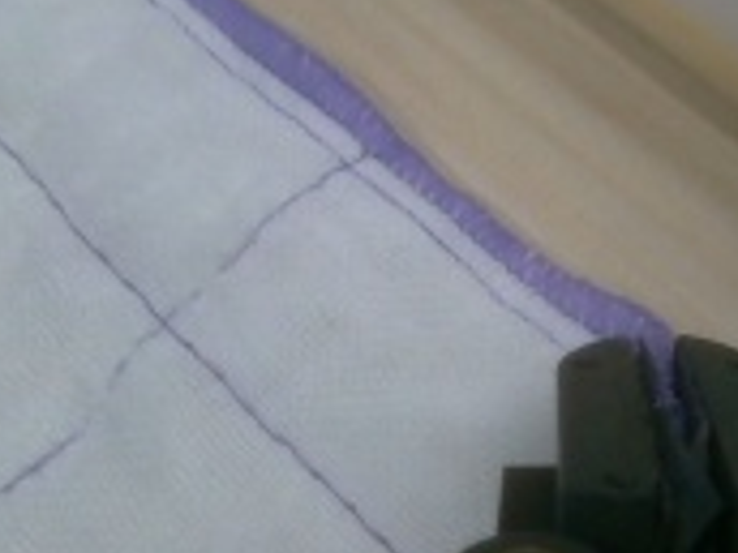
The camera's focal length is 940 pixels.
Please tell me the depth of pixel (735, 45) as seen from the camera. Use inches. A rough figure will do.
5
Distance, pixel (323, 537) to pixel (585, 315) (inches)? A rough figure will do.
2
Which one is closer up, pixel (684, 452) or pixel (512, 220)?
pixel (684, 452)
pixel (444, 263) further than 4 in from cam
yes
